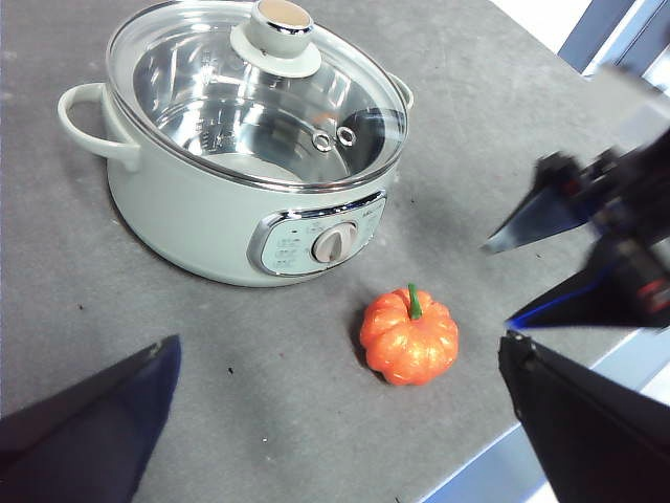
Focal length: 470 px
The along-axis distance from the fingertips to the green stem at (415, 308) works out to 24.2 centimetres.
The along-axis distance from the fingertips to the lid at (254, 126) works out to 38.7 centimetres.
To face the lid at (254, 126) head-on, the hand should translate 9.0 centimetres left and 2.2 centimetres up.
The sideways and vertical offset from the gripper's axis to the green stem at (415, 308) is 6.1 centimetres right and 11.2 centimetres down.
